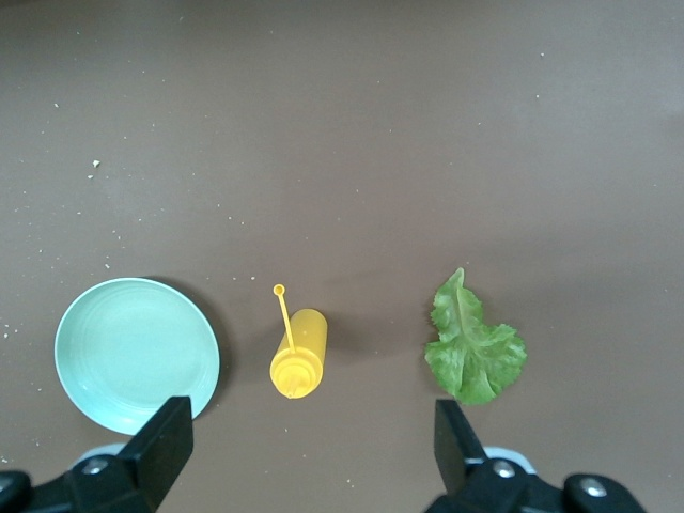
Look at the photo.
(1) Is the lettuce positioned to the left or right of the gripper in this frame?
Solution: right
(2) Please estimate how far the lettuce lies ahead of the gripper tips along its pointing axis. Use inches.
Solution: 12.9 inches
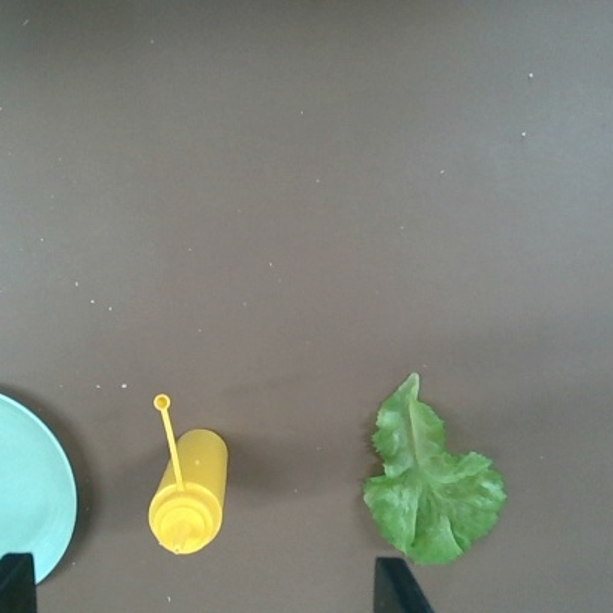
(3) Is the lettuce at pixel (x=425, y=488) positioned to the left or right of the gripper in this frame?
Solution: right
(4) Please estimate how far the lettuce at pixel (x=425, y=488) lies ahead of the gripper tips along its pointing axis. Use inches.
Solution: 12.9 inches
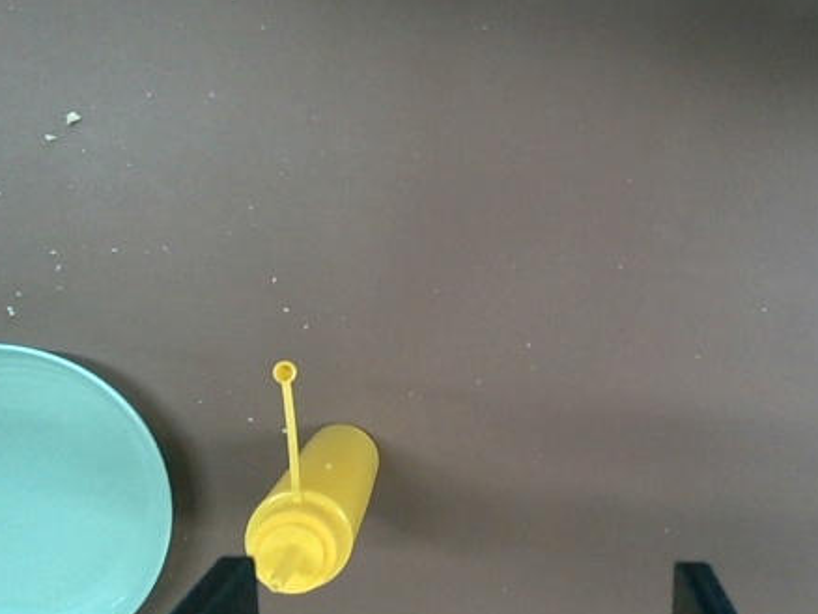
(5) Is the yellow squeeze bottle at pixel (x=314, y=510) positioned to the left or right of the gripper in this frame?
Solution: left
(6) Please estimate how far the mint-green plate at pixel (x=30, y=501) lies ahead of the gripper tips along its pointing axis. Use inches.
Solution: 10.6 inches
